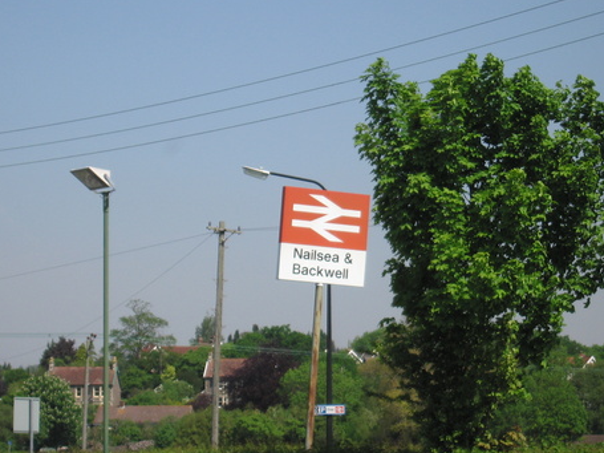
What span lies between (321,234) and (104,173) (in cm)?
594

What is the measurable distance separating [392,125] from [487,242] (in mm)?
3243

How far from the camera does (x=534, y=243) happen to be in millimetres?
18254

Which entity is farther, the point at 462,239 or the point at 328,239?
the point at 328,239

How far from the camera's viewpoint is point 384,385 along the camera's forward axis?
255 ft

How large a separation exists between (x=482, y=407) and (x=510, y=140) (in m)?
4.98

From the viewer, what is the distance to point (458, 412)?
63.4 ft

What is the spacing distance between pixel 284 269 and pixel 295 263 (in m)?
0.29

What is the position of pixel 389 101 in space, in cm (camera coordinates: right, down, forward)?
(174, -247, 2061)

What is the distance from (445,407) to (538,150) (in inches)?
200

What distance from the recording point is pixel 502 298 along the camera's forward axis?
58.6 feet

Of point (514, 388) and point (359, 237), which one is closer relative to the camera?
point (514, 388)

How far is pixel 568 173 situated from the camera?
61.4 feet

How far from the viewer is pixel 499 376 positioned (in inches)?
748

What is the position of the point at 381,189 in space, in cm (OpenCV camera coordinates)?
(152, -71, 1989)

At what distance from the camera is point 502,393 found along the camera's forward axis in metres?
19.0

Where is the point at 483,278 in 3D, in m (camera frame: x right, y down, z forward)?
(3.11, 0.89, 17.74)

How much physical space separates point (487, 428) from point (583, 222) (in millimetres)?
4262

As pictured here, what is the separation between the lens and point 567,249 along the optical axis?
19321 mm

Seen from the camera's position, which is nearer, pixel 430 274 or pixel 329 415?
pixel 430 274

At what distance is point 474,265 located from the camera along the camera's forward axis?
58.9 ft
